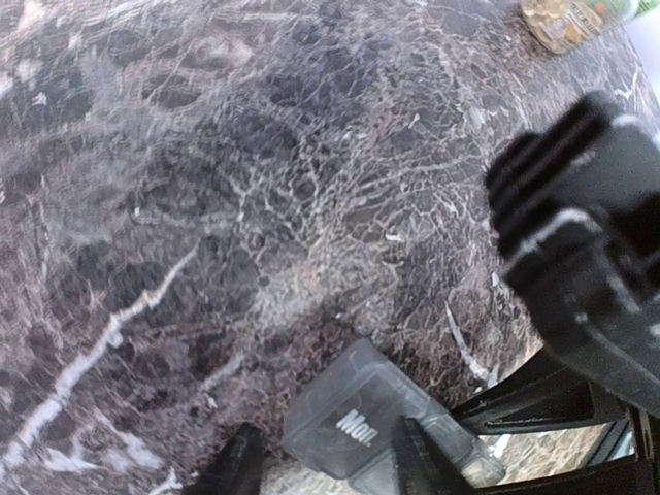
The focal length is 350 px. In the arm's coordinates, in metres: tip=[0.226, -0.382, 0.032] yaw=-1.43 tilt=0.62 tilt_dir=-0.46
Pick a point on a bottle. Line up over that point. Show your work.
Bottle: at (562, 25)
Going straight down, the gripper lands at: (329, 436)
Offset right in the image ≈ 0.163 m
Offset up in the image ≈ 0.199 m
Image right, in the arm's axes = (cos(yaw), sin(yaw)) = (cos(-1.43), sin(-1.43)) = (0.140, -0.990)
Image up, in the arm's axes = (-sin(yaw), cos(yaw)) = (0.990, 0.140)
Move = offset right × image right + offset up × image up = 0.163 × (0.140, -0.990) + 0.199 × (0.990, 0.140) = (0.220, -0.134) m
Target = tip + move = (0.226, -0.382) + (0.220, -0.134) = (0.446, -0.516) m
Length of the move = √(0.220² + (-0.134)²) = 0.258 m
Lined up already (within 0.02 m)? 0.258 ≥ 0.02, so no
